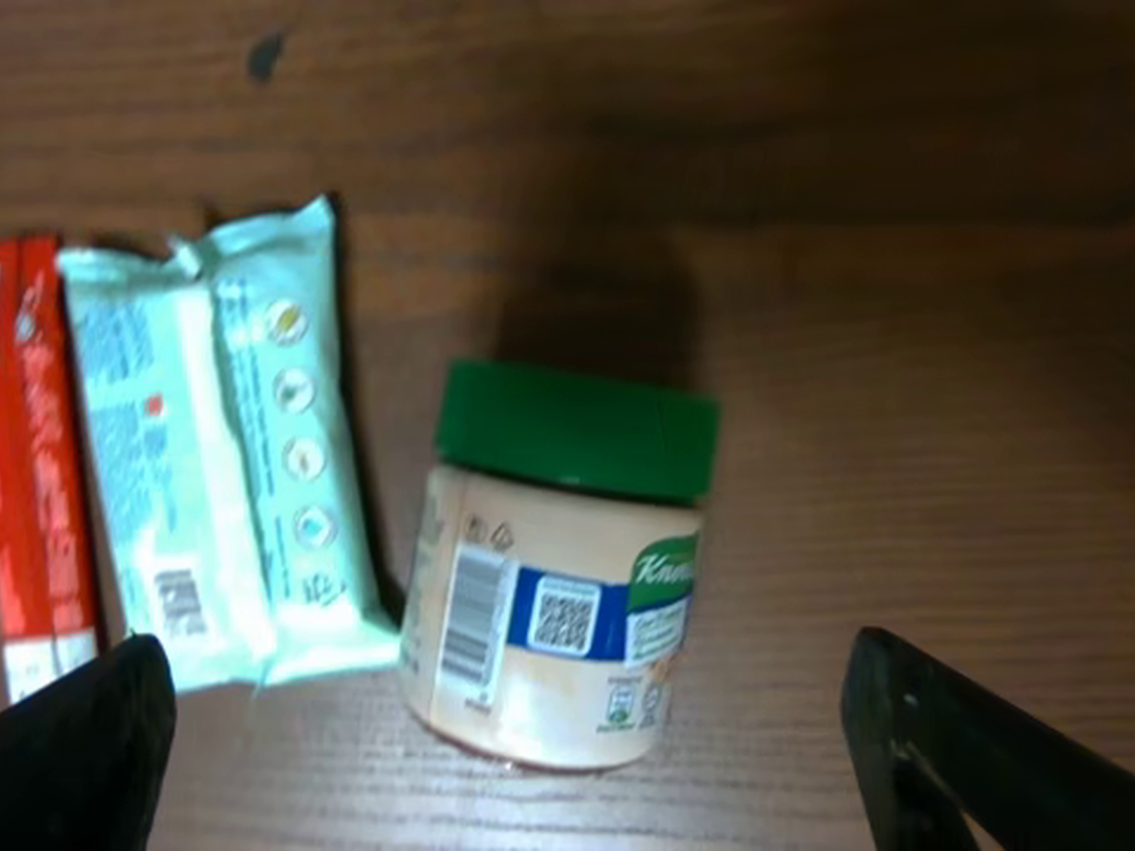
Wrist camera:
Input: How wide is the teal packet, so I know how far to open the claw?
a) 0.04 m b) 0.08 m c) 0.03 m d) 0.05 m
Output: b
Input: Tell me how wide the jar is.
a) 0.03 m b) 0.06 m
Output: b
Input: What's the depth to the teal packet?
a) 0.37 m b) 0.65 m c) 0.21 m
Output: c
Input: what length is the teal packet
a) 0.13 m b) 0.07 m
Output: a
